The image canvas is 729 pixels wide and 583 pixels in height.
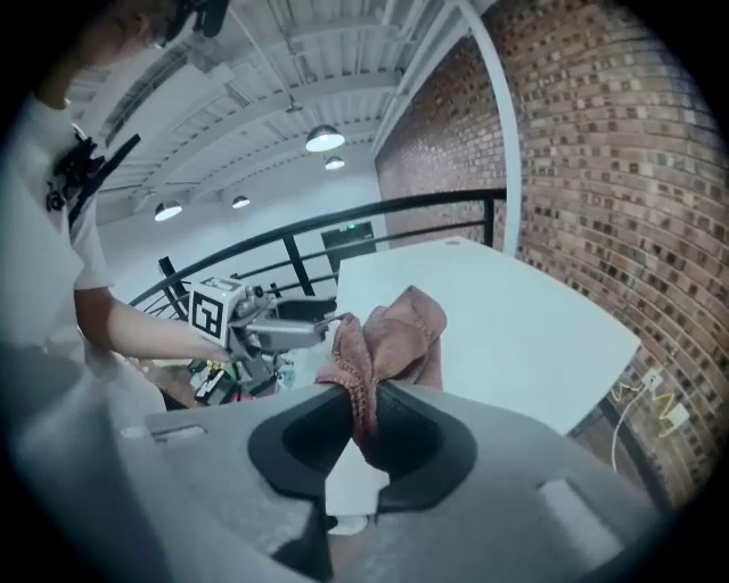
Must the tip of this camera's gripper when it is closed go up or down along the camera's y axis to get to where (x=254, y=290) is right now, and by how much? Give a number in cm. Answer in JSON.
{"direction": "up", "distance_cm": 5.8}

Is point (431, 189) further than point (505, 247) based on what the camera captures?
Yes

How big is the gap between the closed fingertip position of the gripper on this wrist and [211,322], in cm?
23.2

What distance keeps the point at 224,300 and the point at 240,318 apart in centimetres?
3.3

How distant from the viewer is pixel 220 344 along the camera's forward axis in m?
0.20

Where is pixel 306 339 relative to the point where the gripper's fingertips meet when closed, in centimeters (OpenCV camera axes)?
(-6.0, -0.2, 7.6)

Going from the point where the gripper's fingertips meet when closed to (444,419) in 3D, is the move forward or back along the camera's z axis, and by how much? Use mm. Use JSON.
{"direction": "back", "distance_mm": 49}

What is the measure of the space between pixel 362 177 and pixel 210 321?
19.223 ft

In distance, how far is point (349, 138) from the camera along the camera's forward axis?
3697 mm

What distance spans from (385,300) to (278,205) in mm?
5915

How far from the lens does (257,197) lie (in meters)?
4.49

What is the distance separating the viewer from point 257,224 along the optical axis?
4940 millimetres

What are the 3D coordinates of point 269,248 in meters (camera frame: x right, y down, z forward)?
(-3.140, -1.457, 5.007)

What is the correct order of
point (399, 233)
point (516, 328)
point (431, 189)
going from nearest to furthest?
point (516, 328)
point (399, 233)
point (431, 189)

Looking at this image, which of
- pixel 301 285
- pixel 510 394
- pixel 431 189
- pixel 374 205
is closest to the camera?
pixel 510 394

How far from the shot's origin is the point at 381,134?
9.844 feet

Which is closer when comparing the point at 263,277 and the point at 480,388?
the point at 480,388

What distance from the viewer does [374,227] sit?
235.56 inches

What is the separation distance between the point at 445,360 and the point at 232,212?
6833 millimetres

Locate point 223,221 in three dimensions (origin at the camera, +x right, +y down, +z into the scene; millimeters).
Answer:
(-4819, -2446, 4558)

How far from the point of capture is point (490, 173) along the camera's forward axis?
1.04 meters

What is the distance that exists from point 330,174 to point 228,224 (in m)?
3.81

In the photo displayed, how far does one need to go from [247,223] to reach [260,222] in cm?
45.4

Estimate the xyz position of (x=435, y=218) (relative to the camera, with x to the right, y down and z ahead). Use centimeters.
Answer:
(96.3, -107.6, 222.8)

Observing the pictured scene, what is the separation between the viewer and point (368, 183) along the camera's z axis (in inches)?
192.86

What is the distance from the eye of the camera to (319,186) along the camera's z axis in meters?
4.71

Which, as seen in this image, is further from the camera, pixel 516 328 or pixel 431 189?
pixel 431 189
